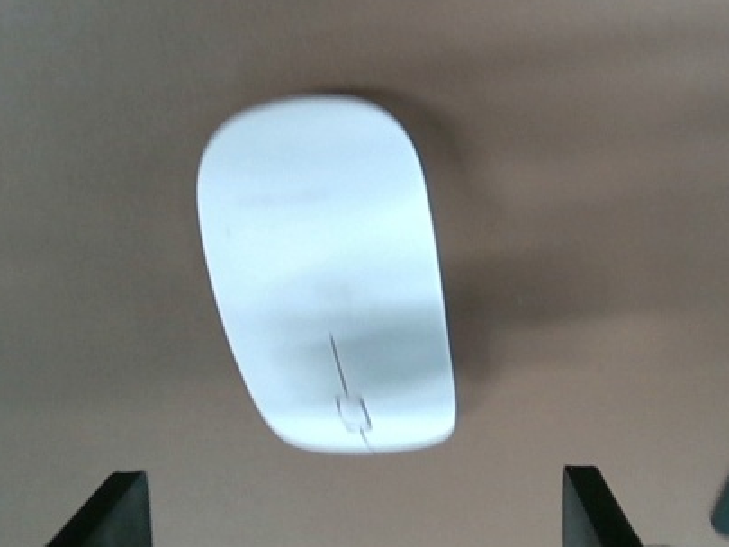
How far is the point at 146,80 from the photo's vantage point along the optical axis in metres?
0.172

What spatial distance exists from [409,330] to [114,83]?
0.098 m

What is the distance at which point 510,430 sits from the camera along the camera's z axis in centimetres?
22.2

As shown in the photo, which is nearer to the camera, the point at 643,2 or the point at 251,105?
the point at 643,2

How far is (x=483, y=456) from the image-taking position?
22.9cm

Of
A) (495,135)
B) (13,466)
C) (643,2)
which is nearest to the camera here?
(643,2)

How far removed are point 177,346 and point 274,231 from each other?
0.064 m

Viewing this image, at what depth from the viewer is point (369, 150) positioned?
0.164 metres

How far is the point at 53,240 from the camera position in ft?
0.661

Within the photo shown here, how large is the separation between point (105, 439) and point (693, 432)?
191 millimetres

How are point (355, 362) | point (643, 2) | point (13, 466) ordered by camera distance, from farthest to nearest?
point (13, 466) → point (355, 362) → point (643, 2)

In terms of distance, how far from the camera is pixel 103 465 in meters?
0.250

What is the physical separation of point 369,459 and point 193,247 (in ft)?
0.304

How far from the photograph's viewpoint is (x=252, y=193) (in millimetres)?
171

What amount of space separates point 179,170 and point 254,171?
0.091ft

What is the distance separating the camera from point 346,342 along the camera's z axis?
190 millimetres

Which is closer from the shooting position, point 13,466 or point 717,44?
point 717,44

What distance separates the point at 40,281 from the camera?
210 millimetres

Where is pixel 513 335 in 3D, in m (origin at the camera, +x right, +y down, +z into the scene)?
(0.043, 0.018, 0.202)

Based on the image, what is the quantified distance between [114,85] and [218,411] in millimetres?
108

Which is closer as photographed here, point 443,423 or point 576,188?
point 576,188

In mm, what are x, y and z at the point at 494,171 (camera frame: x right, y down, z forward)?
(33, -26, 175)

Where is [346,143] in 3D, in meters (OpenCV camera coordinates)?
(-0.004, -0.031, 0.165)
